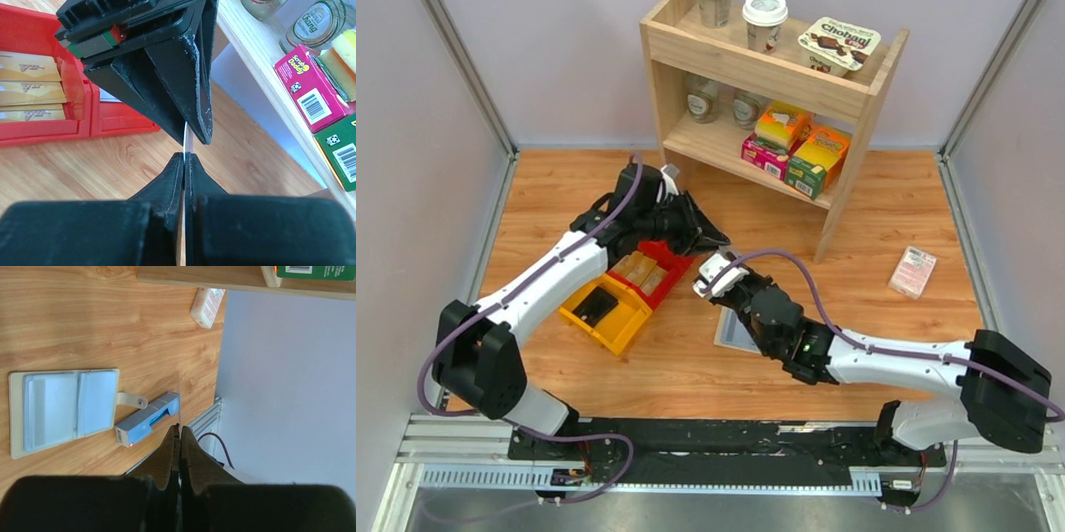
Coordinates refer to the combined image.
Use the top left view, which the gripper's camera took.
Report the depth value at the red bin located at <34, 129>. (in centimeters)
28.8

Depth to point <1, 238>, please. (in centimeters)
3.2

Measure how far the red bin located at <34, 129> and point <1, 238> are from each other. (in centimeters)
29.7

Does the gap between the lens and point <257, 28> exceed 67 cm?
nope

